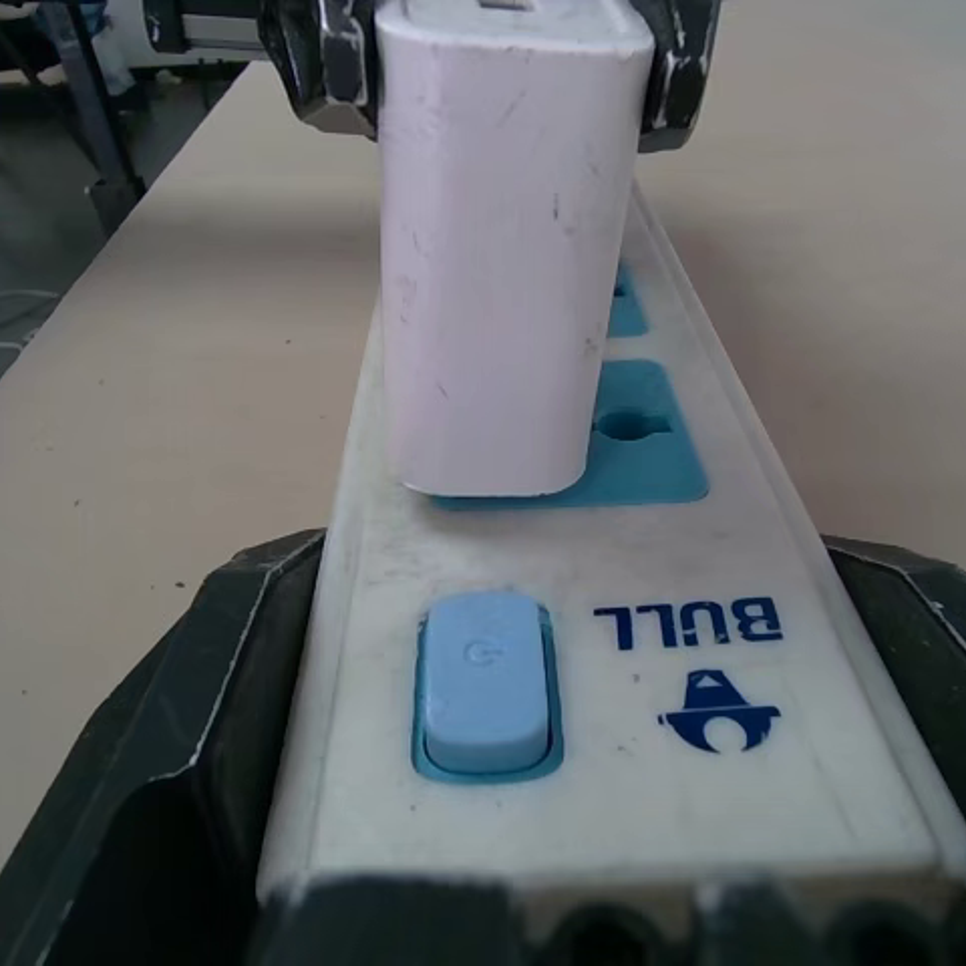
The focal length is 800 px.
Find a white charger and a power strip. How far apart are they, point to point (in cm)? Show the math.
White charger: pixel (510, 242), depth ≈ 7.3 cm
Power strip: pixel (618, 667), depth ≈ 7.5 cm
Offset across the image ≈ 4.1 cm
Depth offset = 7.5 − 7.3 = 0.2 cm
Total distance = √(offset across the image² + depth offset²) = √(4.1² + 0.2²) = 4.1 cm
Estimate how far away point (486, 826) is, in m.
0.063
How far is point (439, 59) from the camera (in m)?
0.066
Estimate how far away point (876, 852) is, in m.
0.061
